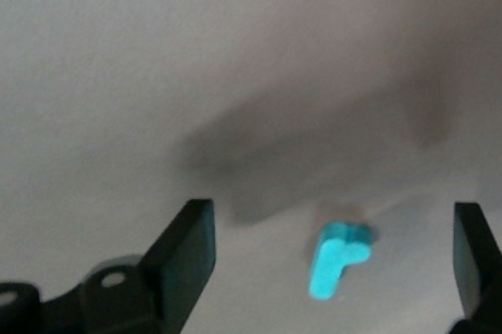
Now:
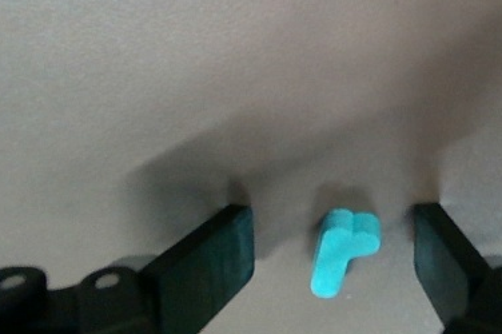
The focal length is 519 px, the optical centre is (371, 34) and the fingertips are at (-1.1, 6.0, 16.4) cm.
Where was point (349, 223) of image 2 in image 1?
[343, 234]
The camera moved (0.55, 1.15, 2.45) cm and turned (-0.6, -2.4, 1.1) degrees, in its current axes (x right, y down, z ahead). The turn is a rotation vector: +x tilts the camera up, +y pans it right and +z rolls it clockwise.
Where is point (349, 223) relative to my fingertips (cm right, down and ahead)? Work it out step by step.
In image 1: (343, 234)
Lens distortion: small
With the camera's turn undone = (343, 234) rotated by (0.6, 2.4, -1.1) degrees = (369, 228)
Parallax in x = 369 − 349 = 20 px
Pixels from centre = 369 − 371 = -2 px
Depth = (focal length × move right − pixels from centre × move ahead) ÷ parallax = (519 × 0.55 − (-2) × 2.45) ÷ 20 = (285.45 − (-4.9)) ÷ 20 = 290.35 ÷ 20 = 14.5 cm
Right of the camera = (x − centre x) × depth ÷ focal length = (349 − 371) × 14.5 ÷ 519 = -0.6 cm
Down from the camera = (y − centre y) × depth ÷ focal length = (223 − 34) × 14.5 ÷ 519 = 5.3 cm
From the fingertips = (right, down, depth) − fingertips = (-0.6, 5.3, 14.5) − (-1.1, 6.0, 16.4) = (0.5, -0.7, -1.9) cm
Would the fingertips close on that exact spot? yes
